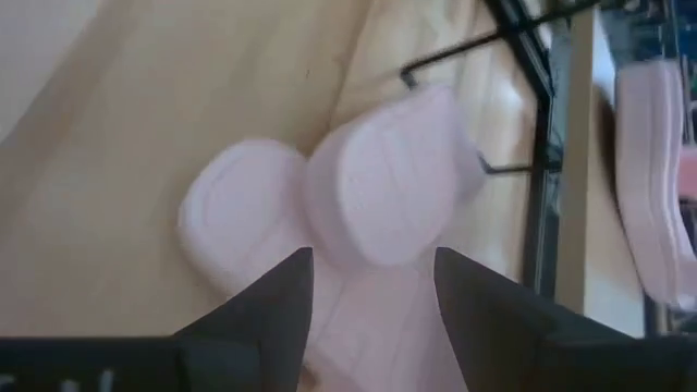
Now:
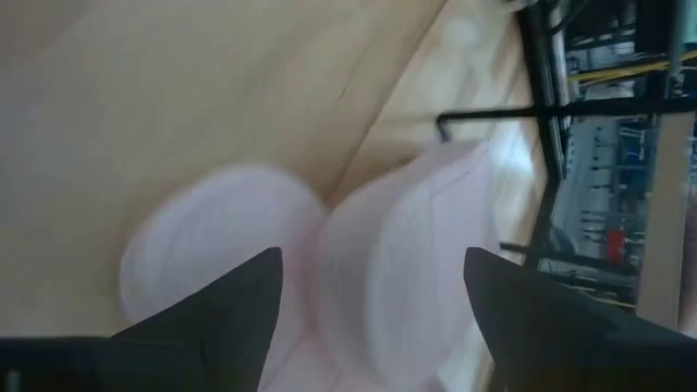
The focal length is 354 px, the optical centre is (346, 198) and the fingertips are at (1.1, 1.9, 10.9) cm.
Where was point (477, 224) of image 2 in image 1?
[441, 146]
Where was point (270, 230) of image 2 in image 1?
[274, 186]
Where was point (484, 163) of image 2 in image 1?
[443, 95]
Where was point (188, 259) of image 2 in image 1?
[220, 217]
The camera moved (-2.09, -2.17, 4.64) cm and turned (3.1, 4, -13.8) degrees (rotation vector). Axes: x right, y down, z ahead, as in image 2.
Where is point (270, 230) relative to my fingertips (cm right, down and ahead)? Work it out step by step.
Same point in image 1: (274, 186)
Lens distortion: small
Without the rotation = (274, 186) rotated by (-3.1, -4, 13.8) degrees = (251, 185)
Shift in y = 185 - 230 = -45 px
Pixels from centre = 185 - 198 = -13 px
Depth = (focal length · move down - pixels from centre · move ahead) / shift = (354 · (-2.17) - (-13) · 4.64) / (-45) = (-768.18 - (-60.32)) / (-45) = -707.86 / (-45) = 15.7 cm
Right of the camera = (x - centre x) · depth / focal length = (270 - 346) · 15.7 / 354 = -3.4 cm
Down from the camera = (y - centre y) · depth / focal length = (230 - 198) · 15.7 / 354 = 1.4 cm
Offset = (right, down, depth) - fingertips = (-3.4, 1.4, 15.7) - (1.1, 1.9, 10.9) = (-4.5, -0.5, 4.8) cm
If I closed now, would that point be between the fingertips? no
